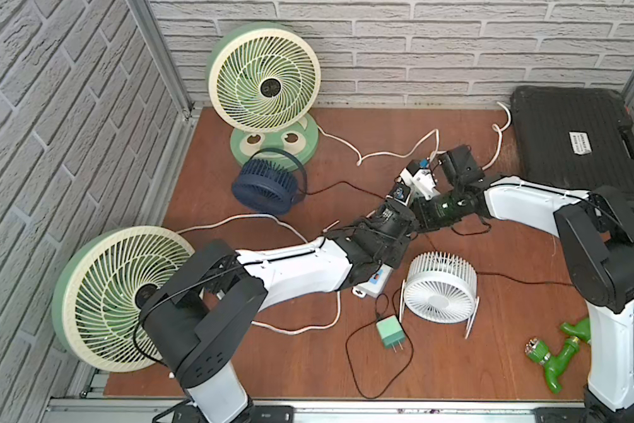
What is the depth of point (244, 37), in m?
0.87
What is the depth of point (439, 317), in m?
0.84
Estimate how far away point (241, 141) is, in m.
1.12
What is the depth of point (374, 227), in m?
0.71
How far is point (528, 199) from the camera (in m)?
0.66
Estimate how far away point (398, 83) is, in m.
1.20
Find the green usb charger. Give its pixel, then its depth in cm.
(390, 325), 85.0 cm
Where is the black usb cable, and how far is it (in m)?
(376, 322), 0.850 m
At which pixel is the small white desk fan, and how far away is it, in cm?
(441, 286), 78.7 cm
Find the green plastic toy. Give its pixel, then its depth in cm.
(579, 332), 84.8 cm
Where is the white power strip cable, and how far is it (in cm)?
(498, 129), 112.8 cm
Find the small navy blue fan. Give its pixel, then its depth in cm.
(260, 186), 92.2 cm
